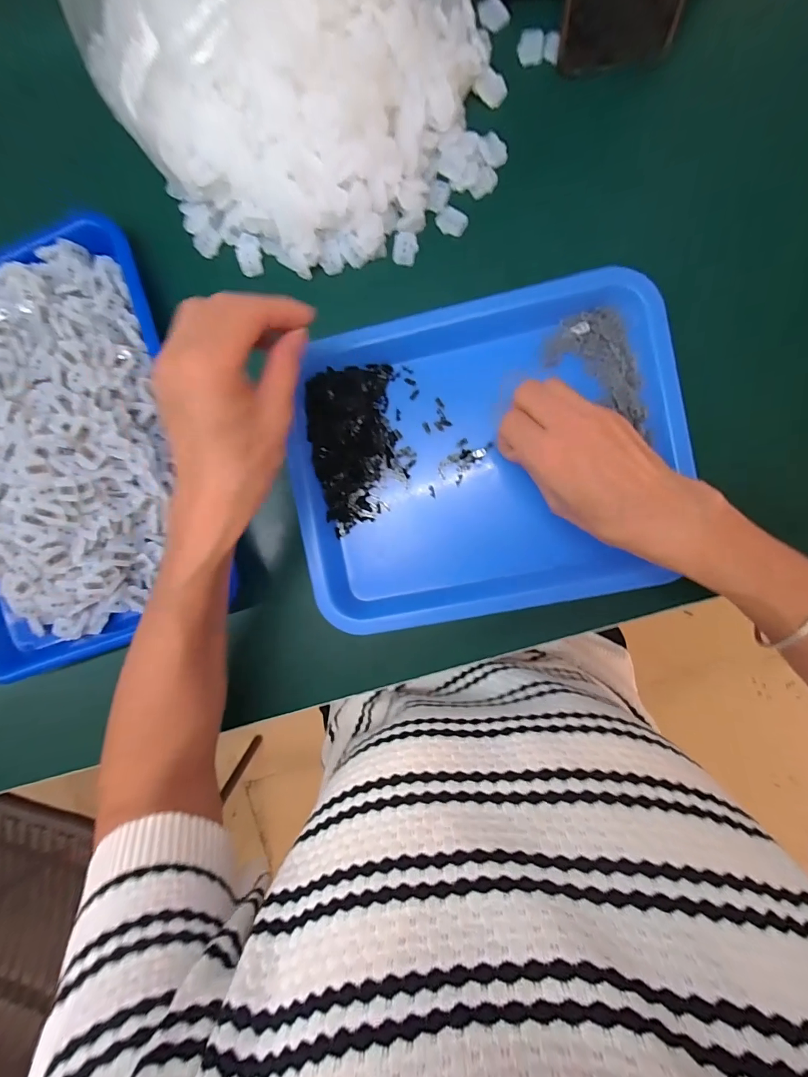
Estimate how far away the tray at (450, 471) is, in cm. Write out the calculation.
Opposite edges: (291, 488), (685, 414)
Actual span ≈ 30.7 cm
Span in pixels = sqrt((685 - 291)^2 + (488 - 414)^2) = 401 px
Focal length ≈ 430 px
Depth = focal length * actual span / span in pixels = 430 * 30.7 / 401 = 32.9 cm
